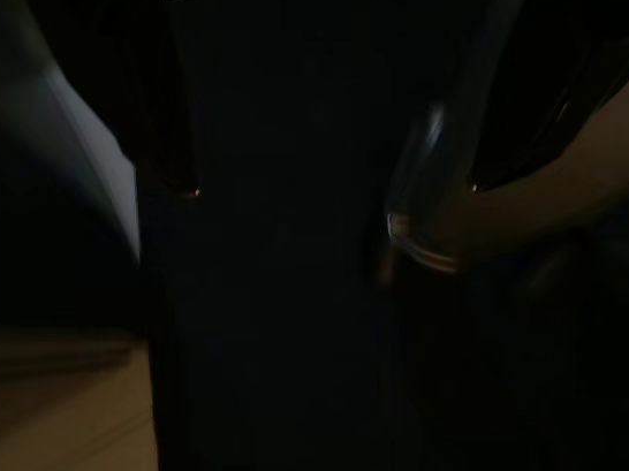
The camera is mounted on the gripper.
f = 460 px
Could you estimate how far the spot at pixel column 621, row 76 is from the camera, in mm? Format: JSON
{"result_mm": 73}
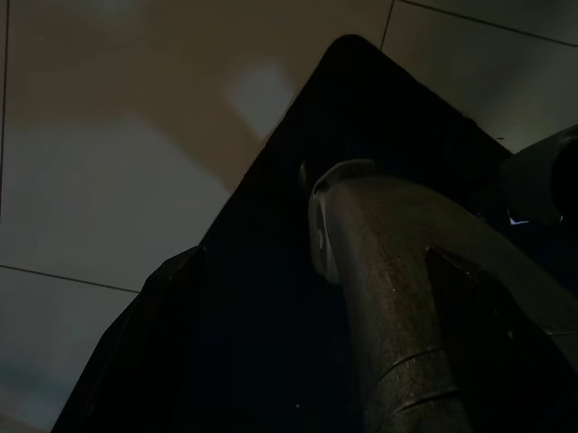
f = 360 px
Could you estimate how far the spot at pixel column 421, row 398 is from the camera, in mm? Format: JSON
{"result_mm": 94}
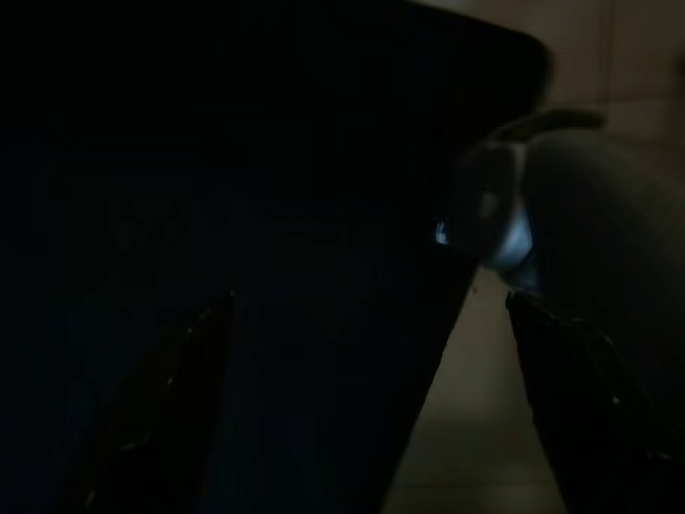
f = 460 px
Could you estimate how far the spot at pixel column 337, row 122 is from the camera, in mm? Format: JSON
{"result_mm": 542}
